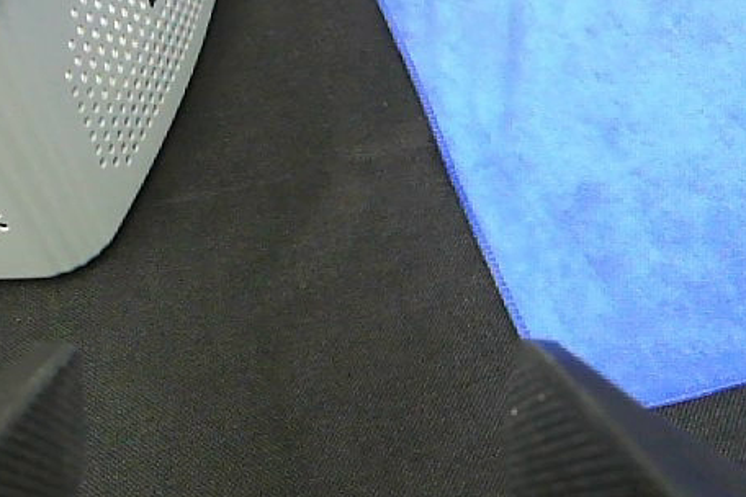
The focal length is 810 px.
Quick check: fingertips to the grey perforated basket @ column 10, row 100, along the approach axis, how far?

Around 23.6 cm forward.

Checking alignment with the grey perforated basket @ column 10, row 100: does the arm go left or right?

My answer: left.

